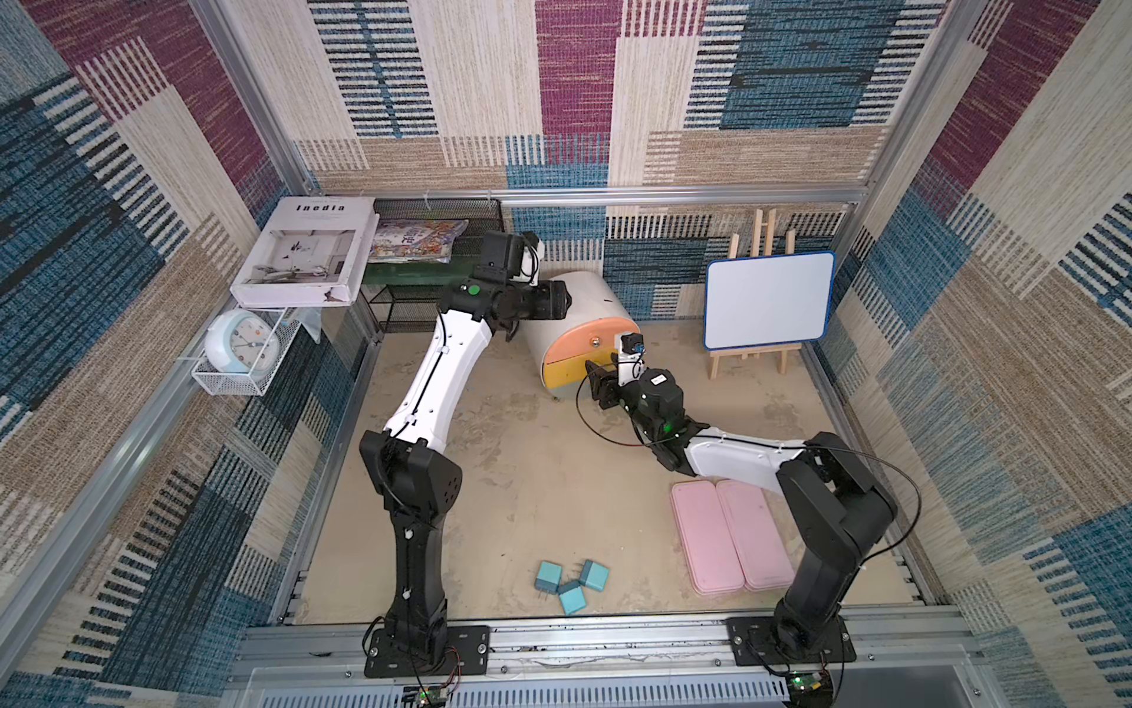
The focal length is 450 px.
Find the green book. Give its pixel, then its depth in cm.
(474, 272), 64.9 cm
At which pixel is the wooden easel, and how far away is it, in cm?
(770, 215), 97.1 cm
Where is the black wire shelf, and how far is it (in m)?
(388, 307), 1.168 m
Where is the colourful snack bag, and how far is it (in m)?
(395, 240), 0.857 m
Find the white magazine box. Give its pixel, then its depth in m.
(319, 246), 0.775 m
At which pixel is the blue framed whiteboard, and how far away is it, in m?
(780, 297), 1.024 m
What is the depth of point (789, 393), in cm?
108.5
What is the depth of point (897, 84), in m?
0.818
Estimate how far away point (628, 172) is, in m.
0.939
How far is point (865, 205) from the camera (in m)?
0.968
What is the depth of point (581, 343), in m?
0.899
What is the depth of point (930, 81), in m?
0.786
